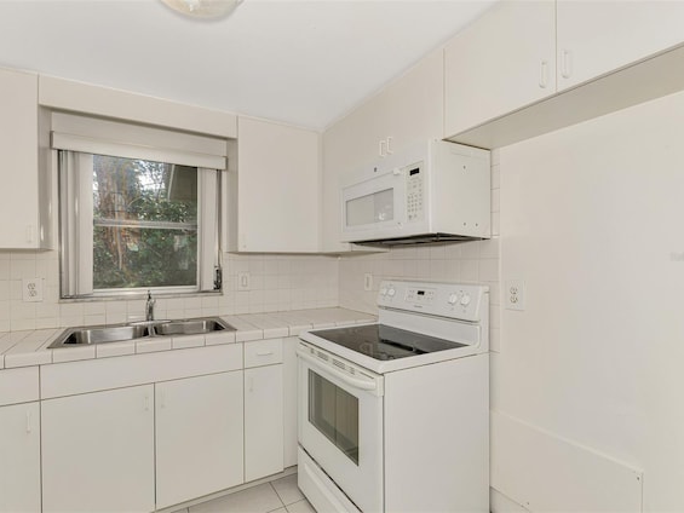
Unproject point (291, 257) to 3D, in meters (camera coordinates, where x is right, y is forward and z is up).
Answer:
(-0.39, 2.68, 0.00)

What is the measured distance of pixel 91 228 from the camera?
2.09m

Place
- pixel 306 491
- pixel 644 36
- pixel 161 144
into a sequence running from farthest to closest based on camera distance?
pixel 161 144 > pixel 306 491 > pixel 644 36

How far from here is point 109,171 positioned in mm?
2141

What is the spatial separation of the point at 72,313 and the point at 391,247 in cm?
192

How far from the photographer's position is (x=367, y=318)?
7.65 ft

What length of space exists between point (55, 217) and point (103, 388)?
1.06 metres

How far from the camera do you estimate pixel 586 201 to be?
1.41 metres

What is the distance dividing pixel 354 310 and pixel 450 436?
1.26 meters

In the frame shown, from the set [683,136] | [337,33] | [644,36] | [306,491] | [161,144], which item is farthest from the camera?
[161,144]

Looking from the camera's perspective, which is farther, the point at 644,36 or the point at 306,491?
the point at 306,491

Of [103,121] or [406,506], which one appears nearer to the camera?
[406,506]

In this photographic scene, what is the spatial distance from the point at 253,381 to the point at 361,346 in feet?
2.18

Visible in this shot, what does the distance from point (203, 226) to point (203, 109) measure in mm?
763

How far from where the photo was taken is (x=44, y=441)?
56.7 inches

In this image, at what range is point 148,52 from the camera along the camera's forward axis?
1.54 meters

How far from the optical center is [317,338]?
69.1 inches

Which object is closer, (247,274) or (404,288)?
(404,288)

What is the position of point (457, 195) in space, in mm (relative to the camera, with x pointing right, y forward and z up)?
(497, 1572, 266)

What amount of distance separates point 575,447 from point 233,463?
61.3 inches

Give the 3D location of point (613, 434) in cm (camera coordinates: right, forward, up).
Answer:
(98, 134, -65)

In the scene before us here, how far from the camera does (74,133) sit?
191 centimetres

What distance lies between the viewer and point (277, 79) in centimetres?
180
